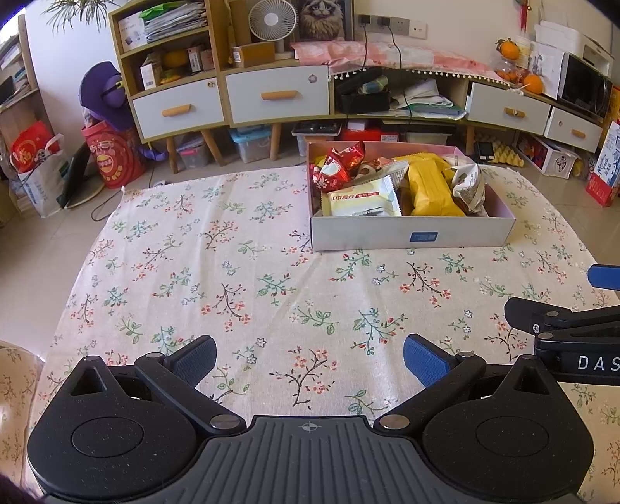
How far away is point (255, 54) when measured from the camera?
2.608 ft

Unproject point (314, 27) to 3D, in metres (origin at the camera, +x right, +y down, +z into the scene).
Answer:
(0.013, -0.997, 0.891)

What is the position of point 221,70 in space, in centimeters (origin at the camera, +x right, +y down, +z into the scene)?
(-32.1, -70.4, 82.1)

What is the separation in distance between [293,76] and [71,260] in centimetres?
108.6

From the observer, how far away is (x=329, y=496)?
1.53 inches

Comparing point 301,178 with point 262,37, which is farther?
point 262,37

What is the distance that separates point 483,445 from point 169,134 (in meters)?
1.251

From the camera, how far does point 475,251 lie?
1.025 ft

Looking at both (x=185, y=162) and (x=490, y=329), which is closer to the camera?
(x=490, y=329)

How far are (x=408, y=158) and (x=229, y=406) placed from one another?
0.392 meters

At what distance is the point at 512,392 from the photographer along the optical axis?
0.061 metres

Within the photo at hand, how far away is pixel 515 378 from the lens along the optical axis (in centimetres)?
6.8

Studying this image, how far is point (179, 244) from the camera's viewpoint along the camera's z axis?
35.2 cm

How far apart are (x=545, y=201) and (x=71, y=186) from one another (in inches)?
71.12

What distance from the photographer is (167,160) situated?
3.978 feet

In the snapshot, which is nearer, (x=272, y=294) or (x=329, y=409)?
(x=329, y=409)

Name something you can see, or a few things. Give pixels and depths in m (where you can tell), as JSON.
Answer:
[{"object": "fan", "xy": [269, 19]}, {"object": "flowered tablecloth", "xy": [240, 279], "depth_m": 0.306}, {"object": "yellow pack", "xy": [430, 186], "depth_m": 0.306}, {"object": "crumpled white printed bag", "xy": [470, 184], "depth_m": 0.294}, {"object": "white pack", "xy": [364, 197], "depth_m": 0.318}, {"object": "red bag", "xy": [334, 166], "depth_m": 0.319}]

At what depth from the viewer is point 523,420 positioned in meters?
0.049
